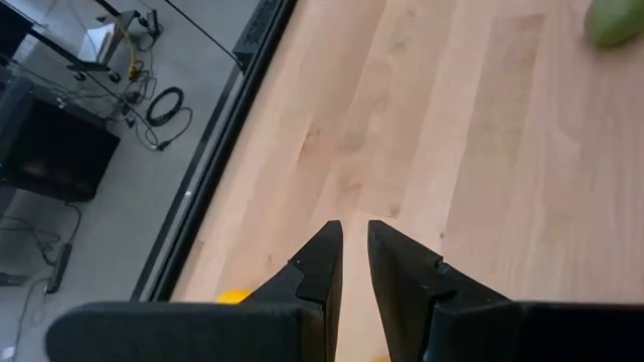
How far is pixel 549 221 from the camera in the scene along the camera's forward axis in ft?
0.893

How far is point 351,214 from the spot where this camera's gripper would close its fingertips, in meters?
0.243

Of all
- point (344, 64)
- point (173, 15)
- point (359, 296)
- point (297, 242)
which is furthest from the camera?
point (173, 15)

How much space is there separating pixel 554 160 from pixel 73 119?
7.970 ft

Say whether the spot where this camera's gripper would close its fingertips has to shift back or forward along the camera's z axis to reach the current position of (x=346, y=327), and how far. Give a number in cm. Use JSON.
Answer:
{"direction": "forward", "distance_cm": 20.1}

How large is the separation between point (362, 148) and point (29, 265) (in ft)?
8.757

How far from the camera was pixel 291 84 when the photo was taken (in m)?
0.462

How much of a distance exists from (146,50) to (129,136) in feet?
2.562

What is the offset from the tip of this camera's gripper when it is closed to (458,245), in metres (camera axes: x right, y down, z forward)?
(0.112, 0.037, 0.186)

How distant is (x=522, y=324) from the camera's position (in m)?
0.034

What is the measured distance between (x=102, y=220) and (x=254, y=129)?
1952 mm

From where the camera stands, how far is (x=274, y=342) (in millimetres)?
36

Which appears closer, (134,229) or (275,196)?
(275,196)

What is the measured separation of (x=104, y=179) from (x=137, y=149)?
316mm

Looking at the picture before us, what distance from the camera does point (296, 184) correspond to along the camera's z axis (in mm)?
396

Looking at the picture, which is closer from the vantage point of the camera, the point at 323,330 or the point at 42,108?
the point at 323,330

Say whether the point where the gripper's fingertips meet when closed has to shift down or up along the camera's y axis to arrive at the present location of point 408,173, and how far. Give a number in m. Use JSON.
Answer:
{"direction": "up", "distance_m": 0.030}

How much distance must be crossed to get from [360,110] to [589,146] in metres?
0.226

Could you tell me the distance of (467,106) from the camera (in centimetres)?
34.0

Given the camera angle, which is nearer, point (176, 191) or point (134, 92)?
point (176, 191)

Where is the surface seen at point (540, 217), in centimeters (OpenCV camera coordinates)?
(18.5, 2.9, 27.6)

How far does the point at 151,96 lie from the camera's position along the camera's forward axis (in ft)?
7.241

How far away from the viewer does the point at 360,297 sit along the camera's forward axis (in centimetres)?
31.6

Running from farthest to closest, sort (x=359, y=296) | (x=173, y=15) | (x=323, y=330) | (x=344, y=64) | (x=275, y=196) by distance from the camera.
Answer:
(x=173, y=15) → (x=344, y=64) → (x=275, y=196) → (x=359, y=296) → (x=323, y=330)

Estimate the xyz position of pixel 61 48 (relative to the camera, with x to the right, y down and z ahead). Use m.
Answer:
(-1.928, -0.996, 2.367)

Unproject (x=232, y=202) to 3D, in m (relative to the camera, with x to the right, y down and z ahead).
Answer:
(-0.121, 0.024, 0.430)

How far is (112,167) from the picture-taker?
6.880ft
